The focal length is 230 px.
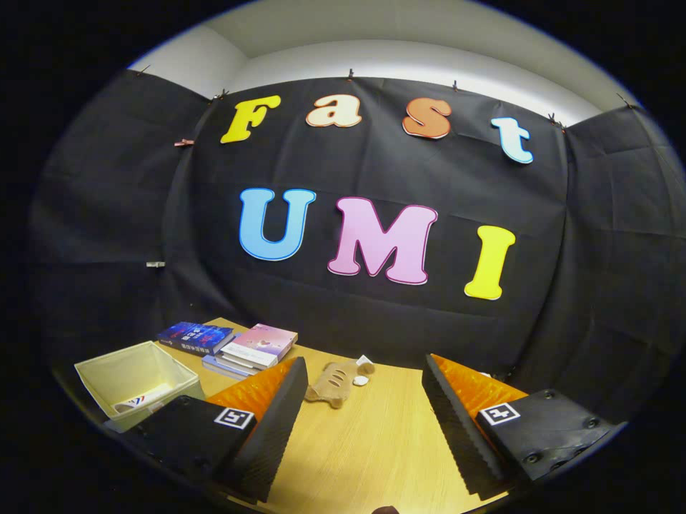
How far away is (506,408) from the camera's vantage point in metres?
0.053

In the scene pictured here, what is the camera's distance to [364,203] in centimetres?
81.3

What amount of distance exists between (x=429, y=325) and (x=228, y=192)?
107.4 centimetres

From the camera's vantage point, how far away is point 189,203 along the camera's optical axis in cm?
102.8

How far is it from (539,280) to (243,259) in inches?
49.17

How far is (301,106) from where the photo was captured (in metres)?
0.864

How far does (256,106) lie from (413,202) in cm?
101.2

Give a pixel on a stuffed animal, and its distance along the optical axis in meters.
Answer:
(334, 380), 0.526 meters

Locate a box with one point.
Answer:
(133, 382)

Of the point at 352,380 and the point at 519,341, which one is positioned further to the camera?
the point at 519,341

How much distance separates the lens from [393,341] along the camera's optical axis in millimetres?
815

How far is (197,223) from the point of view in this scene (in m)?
1.017

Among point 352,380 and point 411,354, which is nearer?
point 352,380

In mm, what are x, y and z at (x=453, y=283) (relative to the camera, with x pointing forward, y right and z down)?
(769, 394, 109)

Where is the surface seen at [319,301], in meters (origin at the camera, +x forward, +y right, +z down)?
(0.873, -0.093, 0.193)

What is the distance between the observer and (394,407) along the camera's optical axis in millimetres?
472

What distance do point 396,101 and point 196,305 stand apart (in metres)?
1.489

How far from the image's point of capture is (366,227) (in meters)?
0.818

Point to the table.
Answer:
(361, 442)
